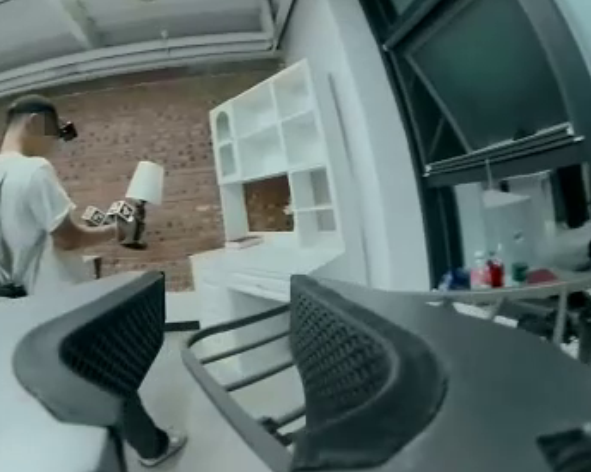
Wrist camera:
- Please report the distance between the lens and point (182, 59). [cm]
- 186.7 cm from the camera.
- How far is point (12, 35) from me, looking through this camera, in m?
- Estimated at 1.021 m.
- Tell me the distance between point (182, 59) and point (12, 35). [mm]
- ~1811 mm
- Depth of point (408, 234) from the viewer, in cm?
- The camera is 148.0 cm from point (408, 234).
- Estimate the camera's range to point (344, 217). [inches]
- 59.8 in from the camera.
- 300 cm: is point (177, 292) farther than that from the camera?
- no
